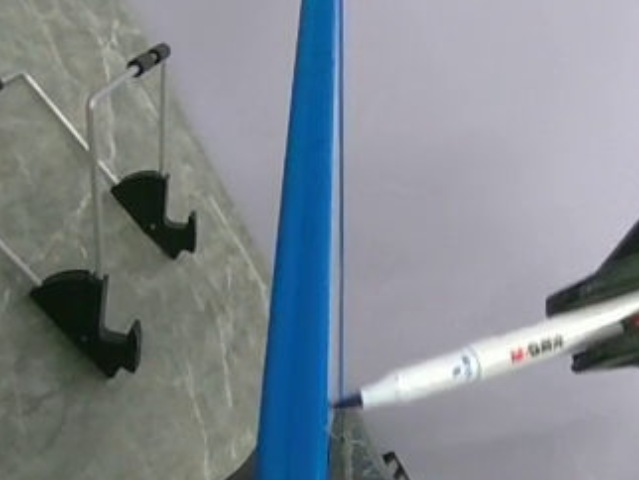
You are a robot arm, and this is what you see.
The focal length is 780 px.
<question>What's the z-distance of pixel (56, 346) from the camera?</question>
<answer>About 45.1 cm.</answer>
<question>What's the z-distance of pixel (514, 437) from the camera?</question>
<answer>About 75.6 cm.</answer>
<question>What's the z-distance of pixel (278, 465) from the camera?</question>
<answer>About 7.2 cm.</answer>
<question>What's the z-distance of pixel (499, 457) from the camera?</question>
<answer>About 76.3 cm.</answer>
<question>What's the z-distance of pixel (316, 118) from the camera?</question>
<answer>About 11.6 cm.</answer>
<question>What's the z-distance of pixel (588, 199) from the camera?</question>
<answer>About 70.9 cm.</answer>
